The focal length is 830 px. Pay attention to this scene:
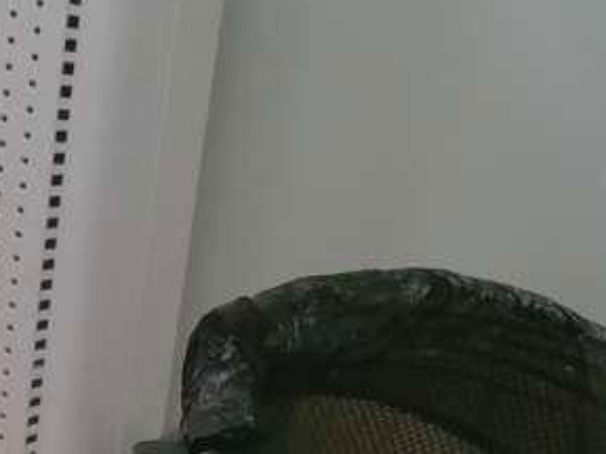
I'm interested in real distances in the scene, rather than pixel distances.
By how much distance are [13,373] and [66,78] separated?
195 mm

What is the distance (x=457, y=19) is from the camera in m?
0.908

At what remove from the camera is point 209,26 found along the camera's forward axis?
2.312 feet

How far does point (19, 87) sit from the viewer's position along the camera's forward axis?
48.8 centimetres

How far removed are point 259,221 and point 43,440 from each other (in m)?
0.476

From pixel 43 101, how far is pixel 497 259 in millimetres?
593

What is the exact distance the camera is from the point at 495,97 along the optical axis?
91.6 cm

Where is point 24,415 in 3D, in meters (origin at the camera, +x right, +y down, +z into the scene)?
(-0.185, 0.125, 0.526)

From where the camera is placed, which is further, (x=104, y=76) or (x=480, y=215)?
(x=480, y=215)

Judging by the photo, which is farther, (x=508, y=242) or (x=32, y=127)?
(x=508, y=242)

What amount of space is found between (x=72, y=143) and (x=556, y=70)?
57.3 cm

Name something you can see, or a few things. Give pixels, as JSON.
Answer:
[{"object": "trash bin", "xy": [577, 421]}]

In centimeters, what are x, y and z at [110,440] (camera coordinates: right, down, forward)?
(-15.0, 16.8, 62.9)

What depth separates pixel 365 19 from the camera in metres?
0.920

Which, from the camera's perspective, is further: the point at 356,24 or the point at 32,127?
the point at 356,24

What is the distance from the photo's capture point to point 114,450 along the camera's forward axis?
2.097ft

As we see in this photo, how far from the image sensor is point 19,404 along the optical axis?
1.721ft

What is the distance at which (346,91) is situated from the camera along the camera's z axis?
36.83 inches
